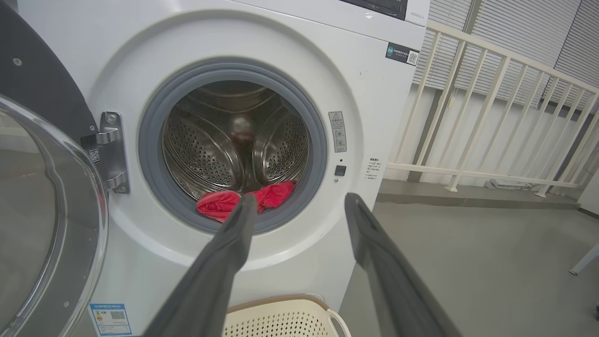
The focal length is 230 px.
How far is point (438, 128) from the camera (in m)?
1.49
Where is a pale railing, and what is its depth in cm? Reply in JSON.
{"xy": [531, 176], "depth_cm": 172.3}
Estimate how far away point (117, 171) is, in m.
0.36
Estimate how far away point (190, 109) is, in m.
0.64
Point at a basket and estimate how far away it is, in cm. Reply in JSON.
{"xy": [290, 316], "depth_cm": 52.8}
